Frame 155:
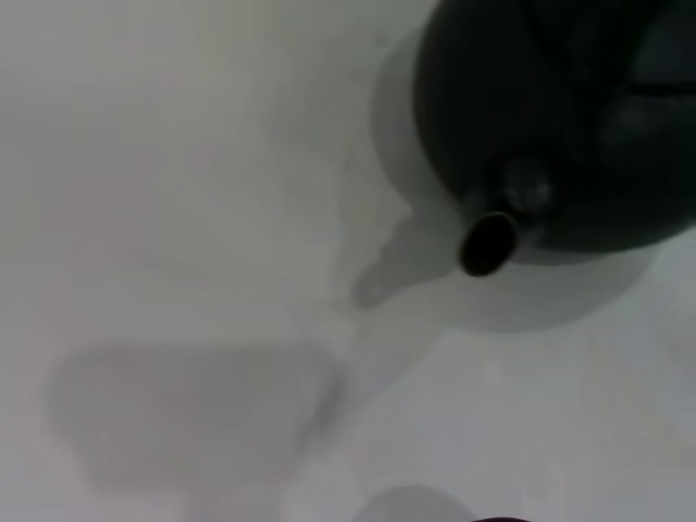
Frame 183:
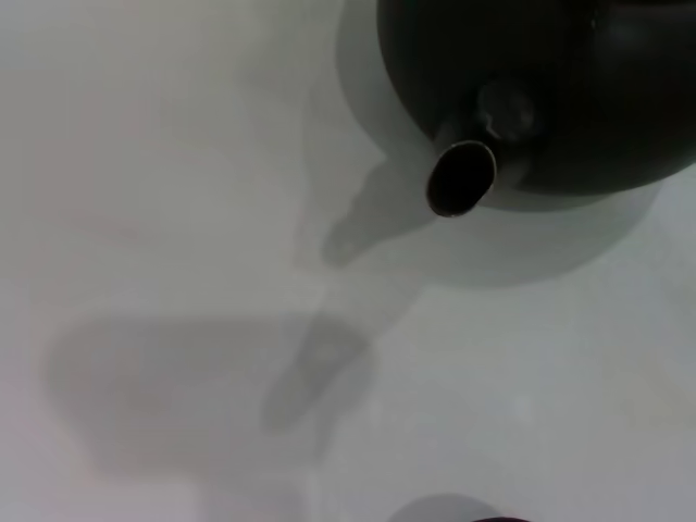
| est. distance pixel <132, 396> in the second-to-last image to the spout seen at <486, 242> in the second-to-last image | 5 inches |
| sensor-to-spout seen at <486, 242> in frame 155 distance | 7 inches |
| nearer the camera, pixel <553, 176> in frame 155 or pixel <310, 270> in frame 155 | pixel <553, 176> in frame 155 |
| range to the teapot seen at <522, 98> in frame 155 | 7 inches |
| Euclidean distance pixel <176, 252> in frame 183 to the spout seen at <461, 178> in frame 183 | 5 inches |
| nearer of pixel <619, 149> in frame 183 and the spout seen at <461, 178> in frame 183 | the spout seen at <461, 178> in frame 183 |
